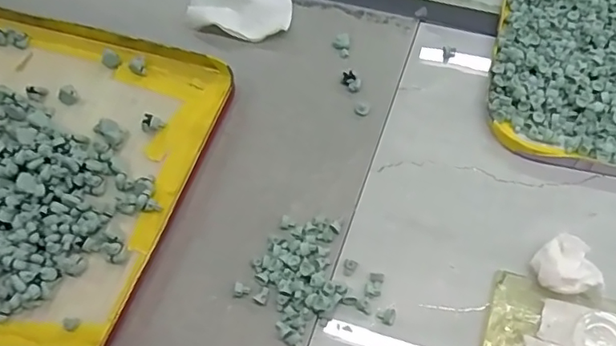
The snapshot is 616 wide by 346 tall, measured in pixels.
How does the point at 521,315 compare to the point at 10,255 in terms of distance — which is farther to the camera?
the point at 10,255

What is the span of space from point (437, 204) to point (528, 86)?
97mm

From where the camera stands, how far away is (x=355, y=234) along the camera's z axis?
0.331 meters

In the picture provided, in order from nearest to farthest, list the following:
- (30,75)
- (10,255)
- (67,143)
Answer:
(10,255) < (67,143) < (30,75)

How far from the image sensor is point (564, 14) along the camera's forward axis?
1.212 feet

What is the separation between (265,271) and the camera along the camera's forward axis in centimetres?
32.3

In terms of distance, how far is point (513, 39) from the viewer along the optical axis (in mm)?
362

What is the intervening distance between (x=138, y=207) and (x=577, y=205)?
0.268 metres

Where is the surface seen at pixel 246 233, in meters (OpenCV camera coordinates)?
(-0.035, 0.037, 0.338)

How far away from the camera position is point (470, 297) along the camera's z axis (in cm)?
30.3

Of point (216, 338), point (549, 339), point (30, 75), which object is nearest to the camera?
point (549, 339)

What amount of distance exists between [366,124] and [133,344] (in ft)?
0.635

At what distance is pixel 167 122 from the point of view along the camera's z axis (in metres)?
0.383

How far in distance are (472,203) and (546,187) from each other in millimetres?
47

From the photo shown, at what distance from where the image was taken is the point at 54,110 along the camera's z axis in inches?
16.06

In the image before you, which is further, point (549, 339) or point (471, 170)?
point (471, 170)

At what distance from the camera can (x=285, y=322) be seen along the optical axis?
1.015 feet

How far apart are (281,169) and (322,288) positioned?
0.277ft

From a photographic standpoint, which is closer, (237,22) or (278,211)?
(278,211)

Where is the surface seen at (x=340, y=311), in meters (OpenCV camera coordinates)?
(0.020, 0.079, 0.308)

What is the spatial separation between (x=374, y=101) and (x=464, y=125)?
0.206 feet

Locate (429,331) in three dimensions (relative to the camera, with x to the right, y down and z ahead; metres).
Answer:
(0.070, 0.090, 0.299)

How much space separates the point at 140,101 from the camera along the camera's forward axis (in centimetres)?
39.4
